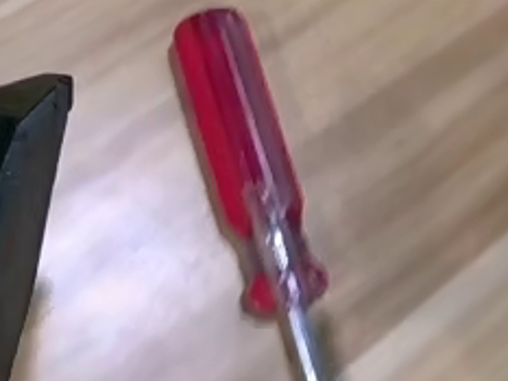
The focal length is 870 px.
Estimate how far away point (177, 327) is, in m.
0.221
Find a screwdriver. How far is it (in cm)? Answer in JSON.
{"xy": [251, 177], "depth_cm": 23.3}
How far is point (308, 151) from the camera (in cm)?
24.1
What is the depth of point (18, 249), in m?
0.102
